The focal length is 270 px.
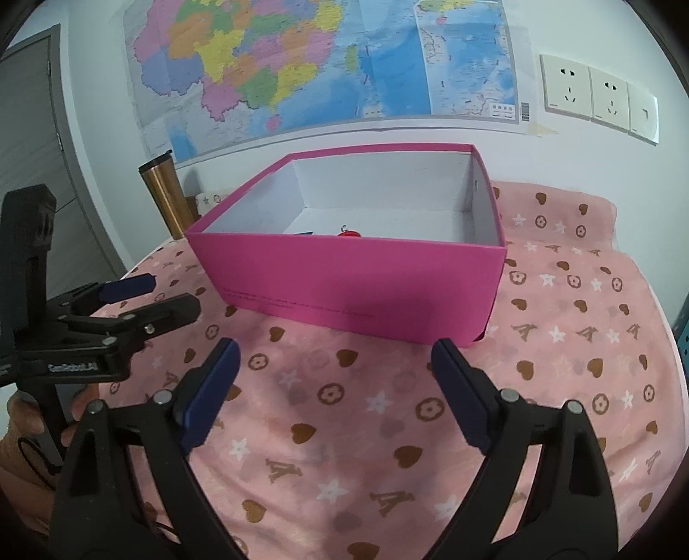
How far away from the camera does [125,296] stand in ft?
0.60

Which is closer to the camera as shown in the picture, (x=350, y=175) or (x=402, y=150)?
(x=402, y=150)

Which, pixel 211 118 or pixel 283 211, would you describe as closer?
pixel 283 211

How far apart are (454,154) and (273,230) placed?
0.941 feet

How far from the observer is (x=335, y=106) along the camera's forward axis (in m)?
0.36

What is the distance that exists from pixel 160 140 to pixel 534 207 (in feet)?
2.84

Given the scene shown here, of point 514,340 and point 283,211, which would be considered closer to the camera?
point 514,340

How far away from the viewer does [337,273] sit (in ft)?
0.65

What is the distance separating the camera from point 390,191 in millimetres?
387

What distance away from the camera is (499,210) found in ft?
1.07

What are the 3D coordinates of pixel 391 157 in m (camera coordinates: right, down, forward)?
(0.082, -0.162, 0.351)

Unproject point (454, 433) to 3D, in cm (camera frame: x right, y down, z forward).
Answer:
(8.4, 11.3, 14.5)

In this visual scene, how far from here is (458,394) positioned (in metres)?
0.08

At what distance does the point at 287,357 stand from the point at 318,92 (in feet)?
1.27

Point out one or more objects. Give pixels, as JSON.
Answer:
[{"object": "red corkscrew cap", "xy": [349, 234]}, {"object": "pink cloth", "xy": [581, 344]}]

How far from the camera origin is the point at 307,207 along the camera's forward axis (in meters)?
0.47

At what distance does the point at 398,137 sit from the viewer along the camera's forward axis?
359 mm

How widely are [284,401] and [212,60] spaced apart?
59.6cm
